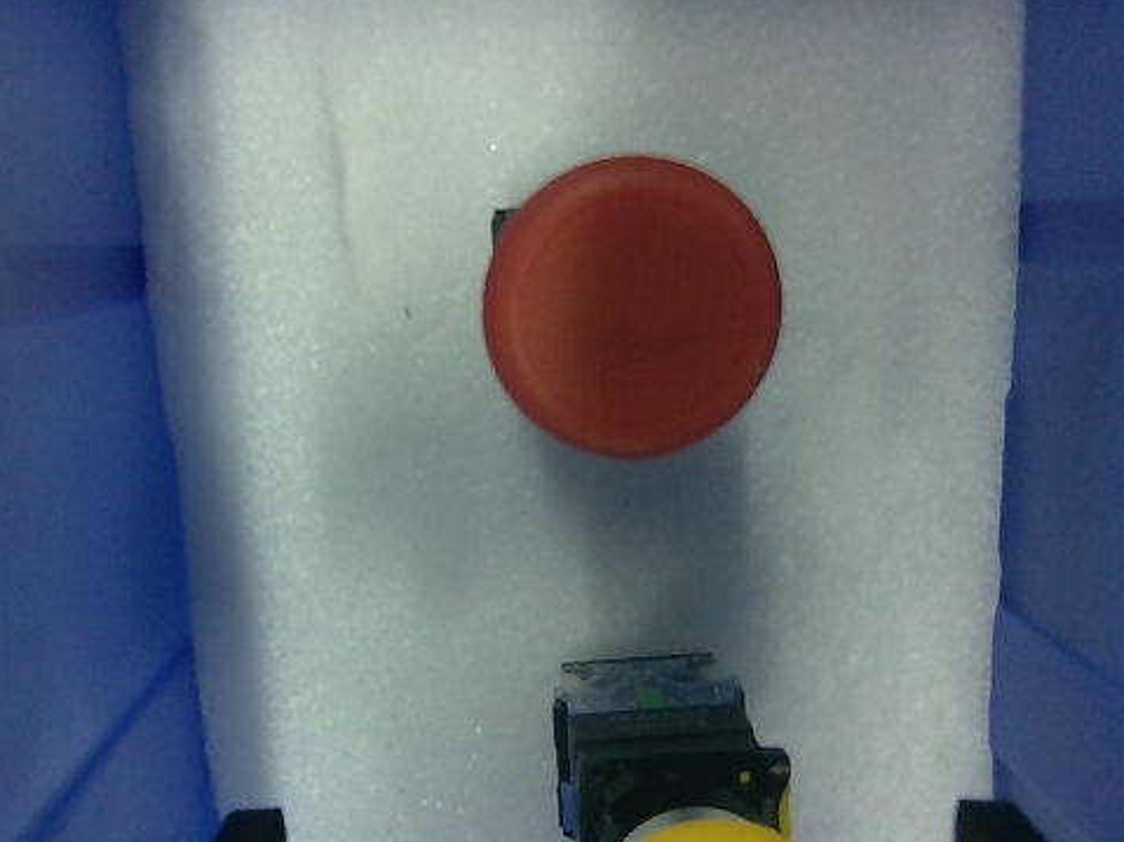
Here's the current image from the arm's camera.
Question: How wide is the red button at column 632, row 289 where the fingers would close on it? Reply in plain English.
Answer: 0.037 m or so.

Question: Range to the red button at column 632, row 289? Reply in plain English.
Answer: Roughly 0.136 m from the viewpoint.

